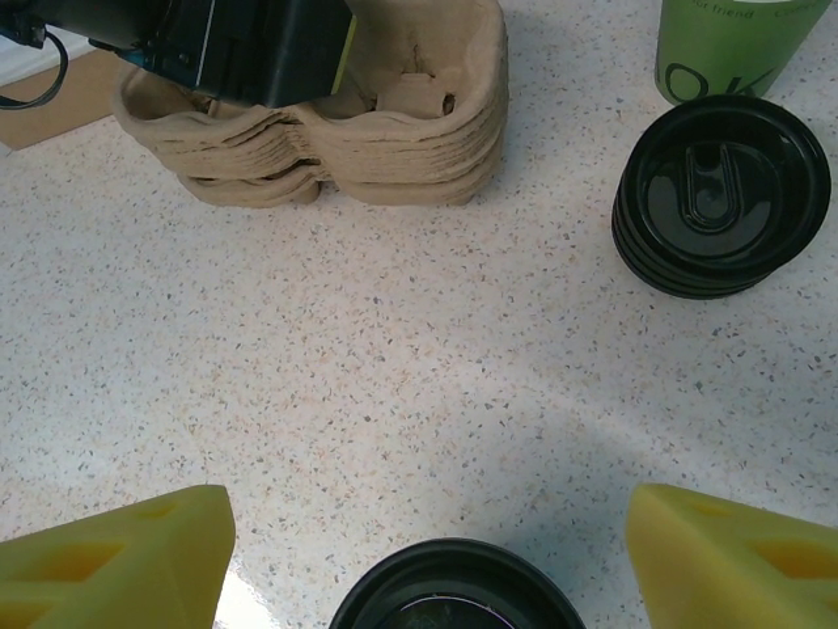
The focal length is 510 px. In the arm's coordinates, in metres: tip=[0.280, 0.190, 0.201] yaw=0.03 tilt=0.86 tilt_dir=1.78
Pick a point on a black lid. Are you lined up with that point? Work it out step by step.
Black lid: at (726, 186)
Where the gripper would land if it went straight down: (502, 519)
Offset right in the picture ≈ 0.125 m
Offset up in the picture ≈ 0.152 m
Picture right, in the arm's axes = (cos(yaw), sin(yaw)) = (cos(0.03), sin(0.03)) = (1.000, 0.030)
Picture up, in the arm's axes = (-sin(yaw), cos(yaw)) = (-0.030, 1.000)
Move = offset right × picture right + offset up × picture up = 0.125 × (1.000, 0.030) + 0.152 × (-0.030, 1.000) = (0.120, 0.156) m
Target = tip + move = (0.280, 0.190) + (0.120, 0.156) = (0.400, 0.346) m
Length of the move = √(0.120² + 0.156²) = 0.197 m
Lined up (within 0.02 m)? 0.197 ≥ 0.02, so no
